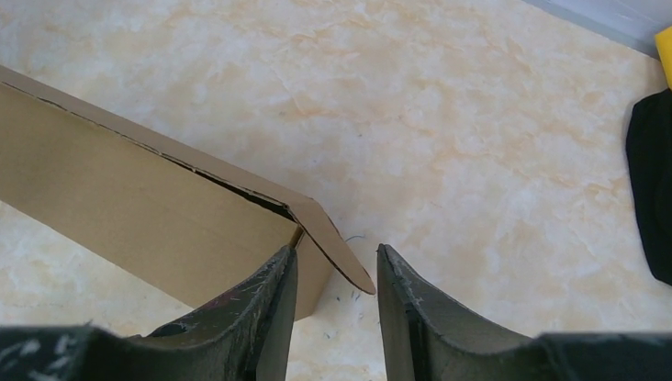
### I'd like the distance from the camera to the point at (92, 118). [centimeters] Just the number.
22

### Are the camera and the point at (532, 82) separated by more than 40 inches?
no

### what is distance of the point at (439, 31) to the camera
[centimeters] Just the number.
45

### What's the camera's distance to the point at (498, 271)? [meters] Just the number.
0.36

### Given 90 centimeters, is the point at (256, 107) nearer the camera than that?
yes

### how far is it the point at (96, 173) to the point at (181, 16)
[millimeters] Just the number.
334

